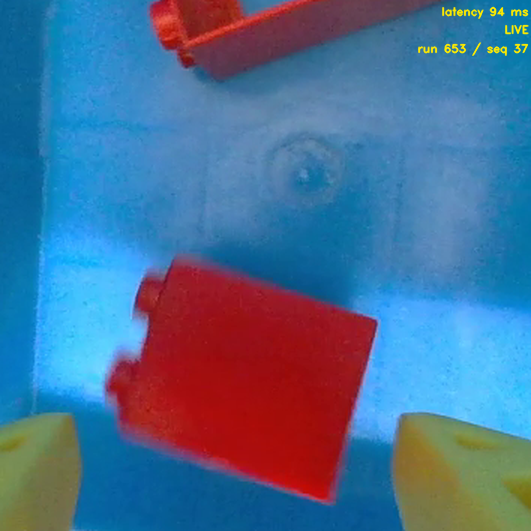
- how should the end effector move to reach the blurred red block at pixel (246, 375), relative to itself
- 2 mm to the right, then 0 mm up, then 15 mm forward.
